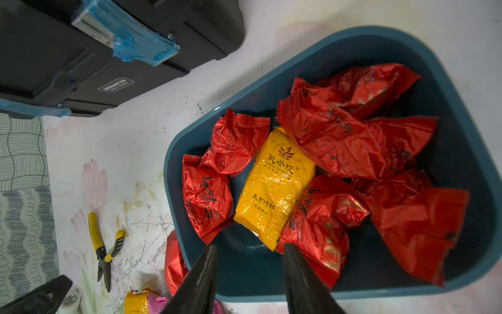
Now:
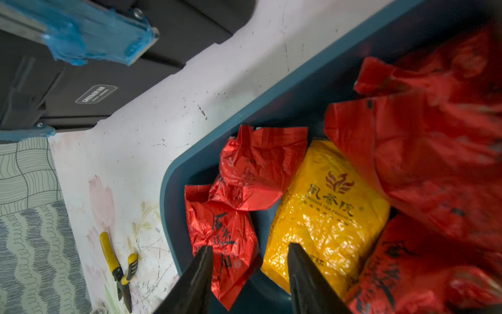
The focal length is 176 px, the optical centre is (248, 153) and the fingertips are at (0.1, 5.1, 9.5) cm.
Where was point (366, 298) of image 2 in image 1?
[294, 217]
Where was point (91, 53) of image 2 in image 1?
[134, 55]
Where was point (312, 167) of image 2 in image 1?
[271, 144]
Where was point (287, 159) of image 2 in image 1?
[256, 136]
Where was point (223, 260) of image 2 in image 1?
[206, 212]
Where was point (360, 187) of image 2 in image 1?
[297, 155]
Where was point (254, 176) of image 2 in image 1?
[233, 143]
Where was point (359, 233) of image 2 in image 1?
[296, 184]
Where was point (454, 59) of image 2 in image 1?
[339, 83]
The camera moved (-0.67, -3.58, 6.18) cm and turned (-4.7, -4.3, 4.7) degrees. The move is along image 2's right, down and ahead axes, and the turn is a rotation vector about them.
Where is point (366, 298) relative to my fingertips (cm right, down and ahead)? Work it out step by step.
Same point in image 1: (294, 217)
Lens distortion: small
With the camera's turn undone = (294, 217) rotated by (4.7, 4.3, -4.7) degrees = (312, 198)
Shift in y = 198 − 298 = -100 px
Pixels from centre = 198 − 153 = 45 px
Depth = (focal length × move down − pixels from centre × move ahead) ÷ shift = (176 × (-3.58) − 45 × 6.18) ÷ (-100) = (-630.08 − 278.1) ÷ (-100) = -908.18 ÷ (-100) = 9.1 cm
Right of the camera ≈ 6.1 cm
Down from the camera ≈ 7.0 cm
From the fingertips = (right, down, depth) − fingertips = (6.1, 7.0, 9.1) − (0.1, 5.1, 9.5) = (6.0, 1.9, -0.4) cm
Between the fingers? no
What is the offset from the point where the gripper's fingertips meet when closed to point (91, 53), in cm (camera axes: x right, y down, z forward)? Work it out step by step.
Same point in image 1: (134, 55)
Lens distortion: small
With the camera's turn undone = (134, 55) rotated by (4.7, 4.3, -4.7) degrees = (139, 50)
Shift in x = 139 − 91 = 48 px
Pixels from centre = 139 − 248 = -109 px
Depth = (focal length × move right − pixels from centre × move ahead) ÷ shift = (176 × (-0.67) − (-109) × 6.18) ÷ 48 = (-117.92 − (-673.62)) ÷ 48 = 555.7 ÷ 48 = 11.6 cm
Right of the camera ≈ -10.4 cm
Down from the camera ≈ -6.1 cm
From the fingertips = (right, down, depth) − fingertips = (-10.4, -6.1, 11.6) − (0.1, 5.1, 9.5) = (-10.5, -11.2, 2.1) cm
Between the fingers? no
